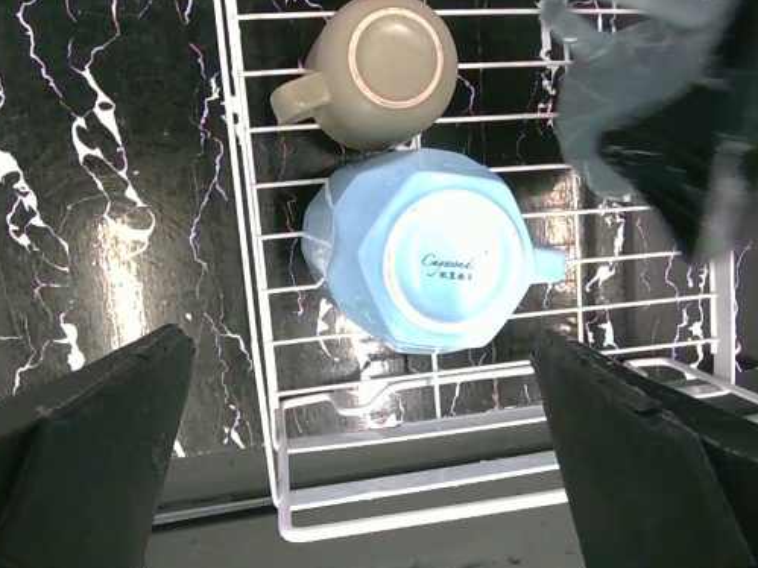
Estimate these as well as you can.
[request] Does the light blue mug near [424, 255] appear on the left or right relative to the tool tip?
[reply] right
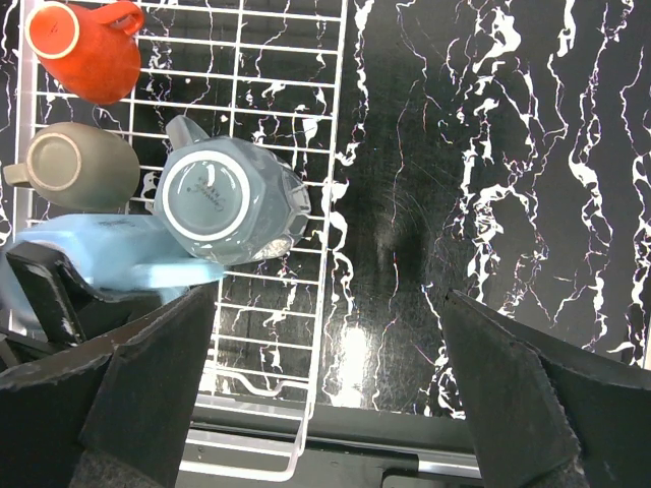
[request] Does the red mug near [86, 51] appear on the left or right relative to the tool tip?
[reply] left
